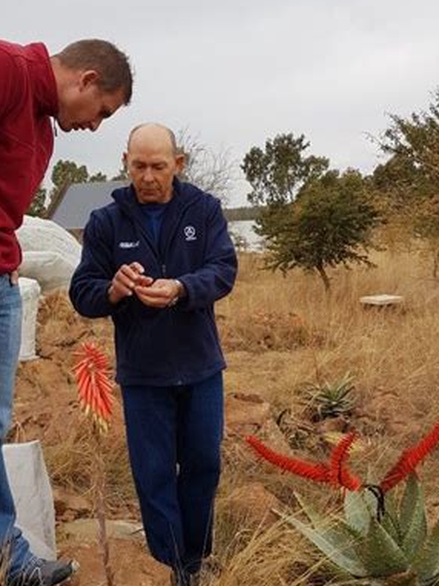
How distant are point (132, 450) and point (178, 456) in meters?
0.19

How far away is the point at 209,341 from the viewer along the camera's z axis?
2.82 meters

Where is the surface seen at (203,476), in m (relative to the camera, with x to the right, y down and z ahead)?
(-0.06, 0.66, 2.88)

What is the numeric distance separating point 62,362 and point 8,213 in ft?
18.5

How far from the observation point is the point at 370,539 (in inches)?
106

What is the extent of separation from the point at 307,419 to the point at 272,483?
1.66m

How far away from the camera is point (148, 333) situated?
274 centimetres

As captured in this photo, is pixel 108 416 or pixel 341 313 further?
pixel 341 313

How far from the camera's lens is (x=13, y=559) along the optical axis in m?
2.64

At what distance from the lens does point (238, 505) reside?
140 inches

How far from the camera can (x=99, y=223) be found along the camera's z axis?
9.28 feet

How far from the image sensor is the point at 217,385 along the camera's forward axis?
286 centimetres

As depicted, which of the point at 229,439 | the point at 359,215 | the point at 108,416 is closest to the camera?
the point at 108,416

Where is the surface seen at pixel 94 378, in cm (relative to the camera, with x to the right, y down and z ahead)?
(-25, 17, 158)

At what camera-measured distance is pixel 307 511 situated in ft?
9.74

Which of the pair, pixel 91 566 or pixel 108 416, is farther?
pixel 91 566

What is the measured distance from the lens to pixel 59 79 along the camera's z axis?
254 centimetres

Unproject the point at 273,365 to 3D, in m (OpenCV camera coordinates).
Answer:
(0.55, 0.73, 8.11)

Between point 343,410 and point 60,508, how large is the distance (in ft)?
8.71

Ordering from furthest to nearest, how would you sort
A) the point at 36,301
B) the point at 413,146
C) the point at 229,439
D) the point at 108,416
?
1. the point at 413,146
2. the point at 36,301
3. the point at 229,439
4. the point at 108,416

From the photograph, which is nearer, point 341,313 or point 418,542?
point 418,542

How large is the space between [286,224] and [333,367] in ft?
20.9

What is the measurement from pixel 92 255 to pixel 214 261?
44 centimetres
